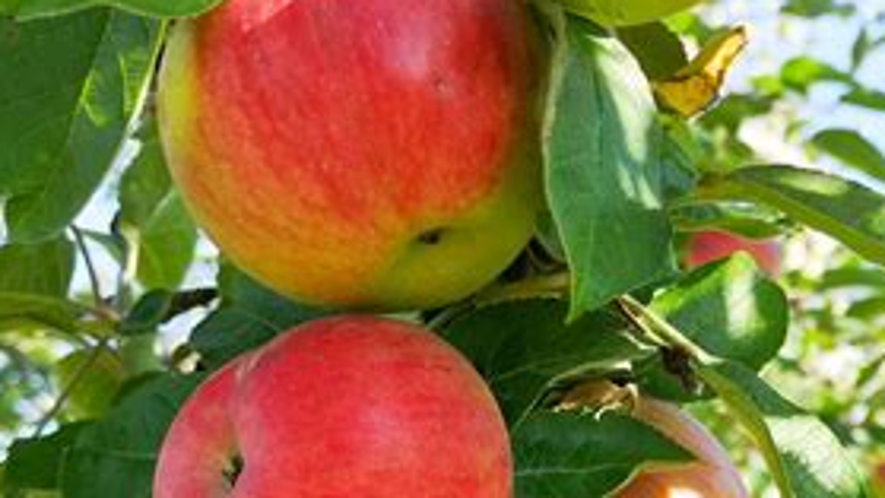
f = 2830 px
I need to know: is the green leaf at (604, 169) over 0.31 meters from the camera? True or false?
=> True
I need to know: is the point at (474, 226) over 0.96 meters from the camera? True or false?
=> False
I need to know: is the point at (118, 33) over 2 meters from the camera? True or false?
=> False
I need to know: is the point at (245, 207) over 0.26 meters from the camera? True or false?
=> True
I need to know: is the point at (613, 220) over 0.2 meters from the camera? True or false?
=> True
